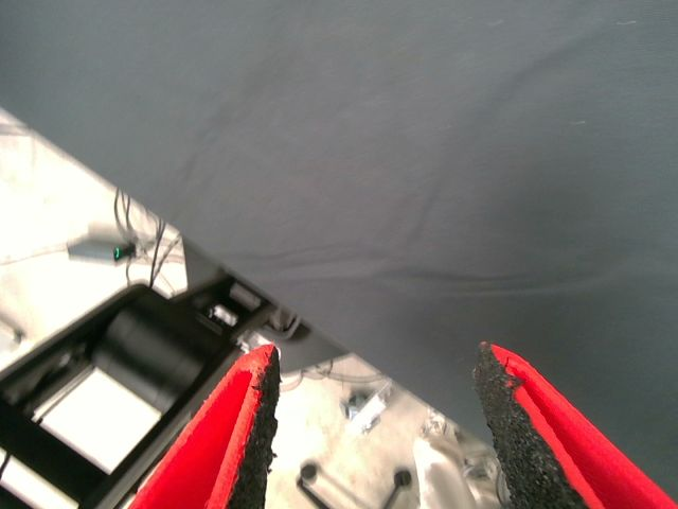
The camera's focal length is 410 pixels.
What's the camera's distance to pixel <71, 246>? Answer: Pixel <71, 246> sits about 1657 mm away.
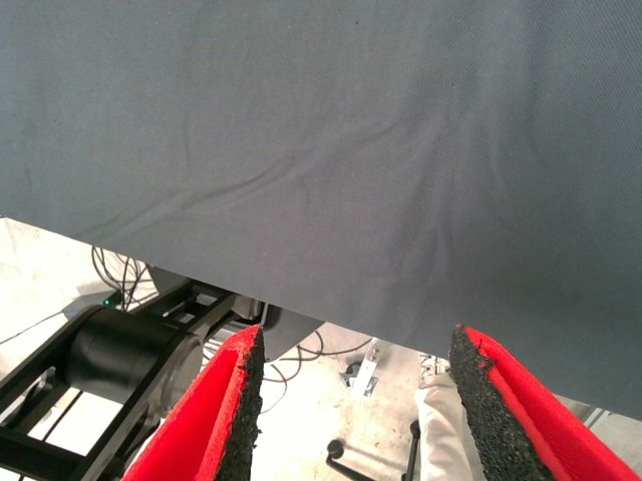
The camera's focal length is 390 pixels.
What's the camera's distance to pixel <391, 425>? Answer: Pixel <391, 425> sits about 1616 mm away.
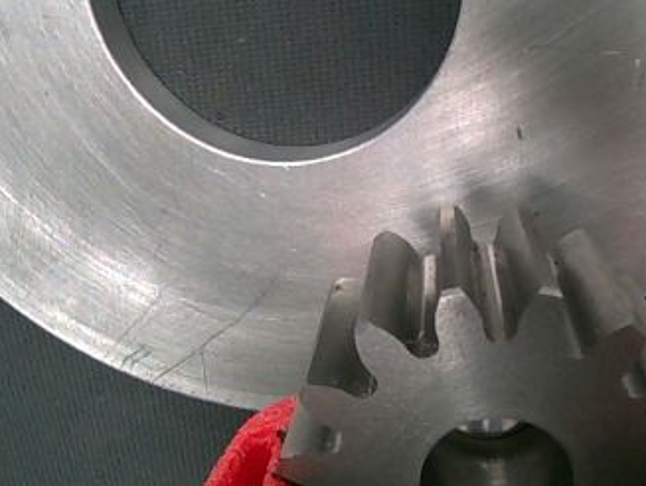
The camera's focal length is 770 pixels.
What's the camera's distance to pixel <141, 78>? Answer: Pixel <141, 78> sits about 111 mm away.
